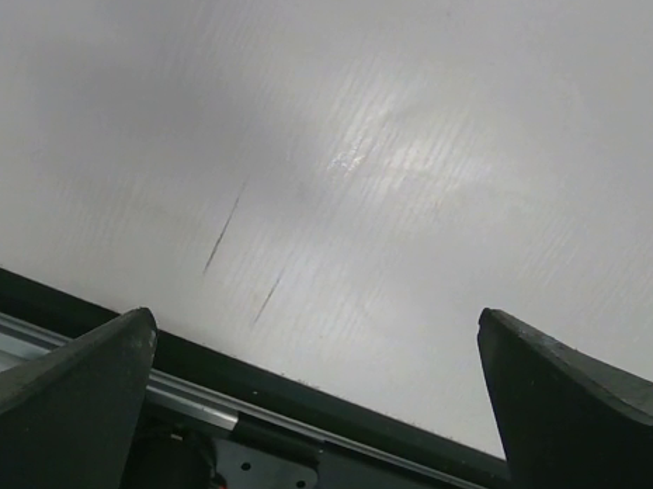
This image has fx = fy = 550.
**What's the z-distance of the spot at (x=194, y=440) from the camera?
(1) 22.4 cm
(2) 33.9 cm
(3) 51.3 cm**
(2) 33.9 cm

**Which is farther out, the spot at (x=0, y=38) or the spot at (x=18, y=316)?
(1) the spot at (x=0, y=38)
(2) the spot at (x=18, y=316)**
(2) the spot at (x=18, y=316)

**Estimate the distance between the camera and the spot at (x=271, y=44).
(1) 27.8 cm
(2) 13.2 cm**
(1) 27.8 cm

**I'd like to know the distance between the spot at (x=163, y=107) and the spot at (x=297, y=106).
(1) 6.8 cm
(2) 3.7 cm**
(1) 6.8 cm

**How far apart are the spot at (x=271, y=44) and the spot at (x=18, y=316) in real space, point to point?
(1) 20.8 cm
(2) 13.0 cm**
(1) 20.8 cm

